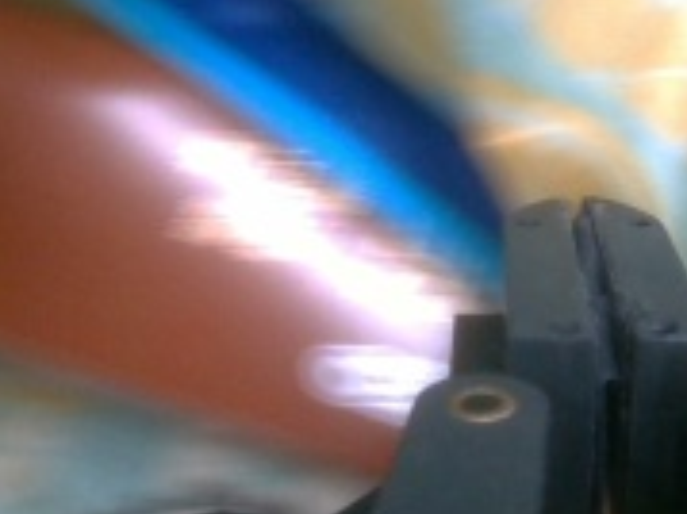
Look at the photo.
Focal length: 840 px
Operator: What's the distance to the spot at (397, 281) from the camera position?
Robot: About 13.1 centimeters.
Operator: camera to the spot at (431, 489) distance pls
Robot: About 6.1 centimeters.
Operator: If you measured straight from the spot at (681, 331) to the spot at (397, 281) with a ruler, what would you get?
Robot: About 6.1 centimeters.
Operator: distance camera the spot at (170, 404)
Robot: About 12.6 centimeters.
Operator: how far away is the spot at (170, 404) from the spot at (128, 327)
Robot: About 1.3 centimeters.
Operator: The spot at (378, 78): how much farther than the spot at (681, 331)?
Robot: About 7.0 centimeters.
